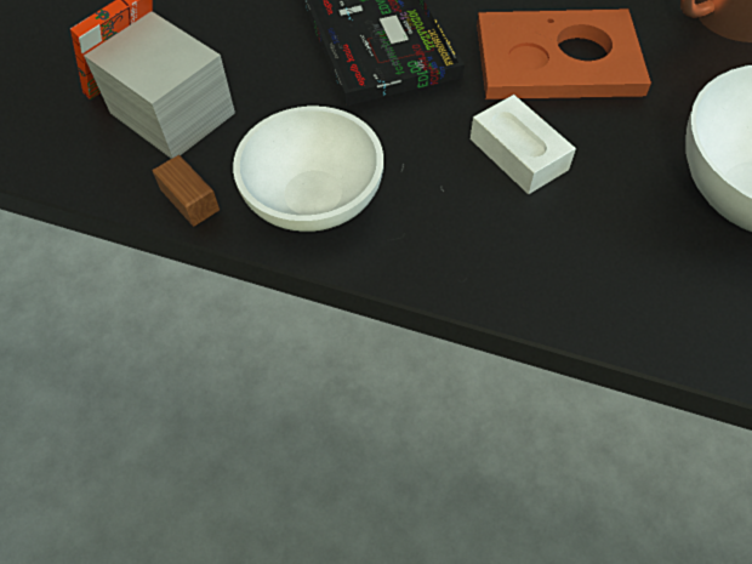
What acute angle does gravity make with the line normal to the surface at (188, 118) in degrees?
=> 90
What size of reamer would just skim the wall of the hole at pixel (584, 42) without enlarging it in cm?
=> 4.3
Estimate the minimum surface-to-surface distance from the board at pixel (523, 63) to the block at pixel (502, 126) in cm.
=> 1.9
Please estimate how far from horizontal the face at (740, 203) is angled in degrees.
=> 82
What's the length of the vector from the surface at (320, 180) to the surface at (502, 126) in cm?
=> 13.6
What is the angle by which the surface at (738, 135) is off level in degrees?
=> 44
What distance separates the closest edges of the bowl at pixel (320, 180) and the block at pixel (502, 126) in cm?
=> 7.6
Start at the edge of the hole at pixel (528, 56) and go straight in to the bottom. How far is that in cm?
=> 0.3
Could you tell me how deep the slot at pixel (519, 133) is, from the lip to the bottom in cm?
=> 0.5
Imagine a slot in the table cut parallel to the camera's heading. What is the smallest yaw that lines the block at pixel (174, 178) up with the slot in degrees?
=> 39
